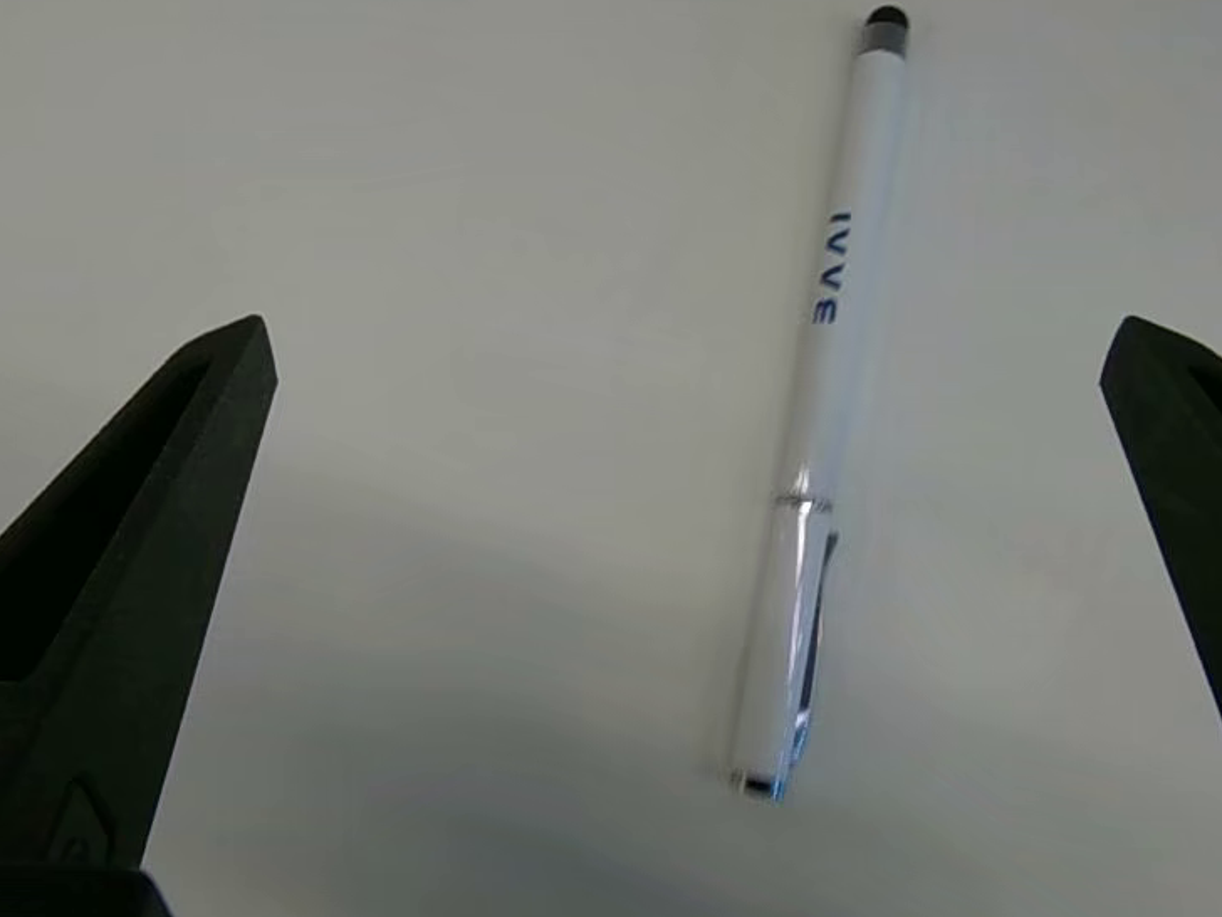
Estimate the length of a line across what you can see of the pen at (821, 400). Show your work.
Actual span ~ 18.4 cm
Opposite edges: (756, 794), (888, 5)
Apparent span = sqrt((888 - 756)**2 + (794 - 5)**2) = 800 px
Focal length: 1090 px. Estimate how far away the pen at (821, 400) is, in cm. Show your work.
Distance from the camera = focal length * actual span / apparent span = 1090 * 18.4 / 800 = 25.1 cm
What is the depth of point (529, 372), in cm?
25.1
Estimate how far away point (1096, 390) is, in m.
0.24
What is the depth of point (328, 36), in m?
0.27
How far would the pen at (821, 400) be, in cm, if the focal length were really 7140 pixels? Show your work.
Distance from the camera = focal length * actual span / apparent span = 7140 * 18.4 / 800 = 164.2 cm
